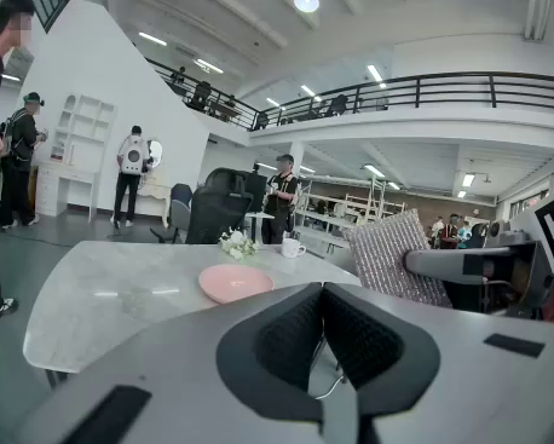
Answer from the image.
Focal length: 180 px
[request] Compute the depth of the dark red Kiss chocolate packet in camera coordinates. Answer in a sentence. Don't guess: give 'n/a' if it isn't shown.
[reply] n/a
